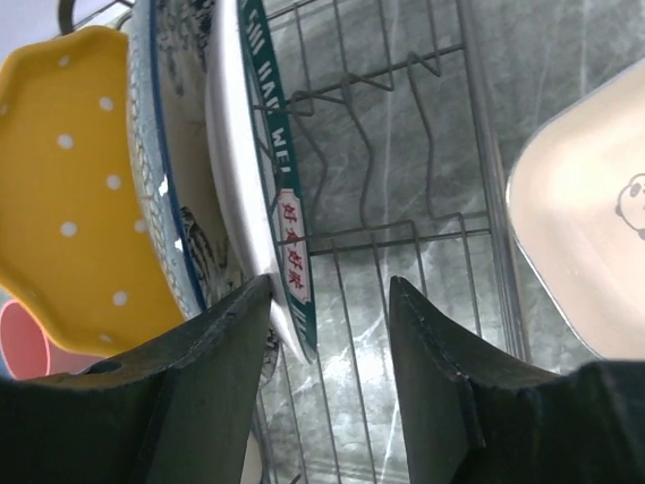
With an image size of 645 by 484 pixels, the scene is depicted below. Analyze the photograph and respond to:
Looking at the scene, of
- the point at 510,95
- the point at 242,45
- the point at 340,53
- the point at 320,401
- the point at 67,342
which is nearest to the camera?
the point at 242,45

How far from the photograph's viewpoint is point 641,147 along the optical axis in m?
0.224

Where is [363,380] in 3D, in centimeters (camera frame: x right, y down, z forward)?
(3.1, 10.5, 34.1)

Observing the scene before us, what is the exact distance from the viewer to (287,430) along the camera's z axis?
0.386 meters

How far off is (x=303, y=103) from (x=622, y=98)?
0.681 ft

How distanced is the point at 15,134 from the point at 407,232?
9.00 inches

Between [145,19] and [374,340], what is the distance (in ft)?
0.847

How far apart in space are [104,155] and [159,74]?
0.476 ft

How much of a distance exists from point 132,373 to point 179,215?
0.230 ft

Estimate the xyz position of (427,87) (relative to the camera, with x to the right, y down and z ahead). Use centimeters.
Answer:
(6.9, -10.1, 28.6)

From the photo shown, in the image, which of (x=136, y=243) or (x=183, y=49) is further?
(x=136, y=243)

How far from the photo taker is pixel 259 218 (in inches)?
5.57

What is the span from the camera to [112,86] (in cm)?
26.4

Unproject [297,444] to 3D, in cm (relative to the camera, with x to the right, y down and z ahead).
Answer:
(-2.1, 17.3, 38.3)

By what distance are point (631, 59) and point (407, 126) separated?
131 mm

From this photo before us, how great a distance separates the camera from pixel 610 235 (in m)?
0.244

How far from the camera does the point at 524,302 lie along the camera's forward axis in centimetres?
27.3

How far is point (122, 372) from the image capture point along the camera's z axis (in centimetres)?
7.2

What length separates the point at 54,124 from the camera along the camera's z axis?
23.5 centimetres

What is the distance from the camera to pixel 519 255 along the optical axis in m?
0.271

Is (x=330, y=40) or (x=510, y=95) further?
(x=330, y=40)

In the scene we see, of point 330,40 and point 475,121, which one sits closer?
point 475,121

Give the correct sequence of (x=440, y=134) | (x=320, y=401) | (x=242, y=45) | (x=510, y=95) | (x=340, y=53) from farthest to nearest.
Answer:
(x=320, y=401)
(x=340, y=53)
(x=440, y=134)
(x=510, y=95)
(x=242, y=45)
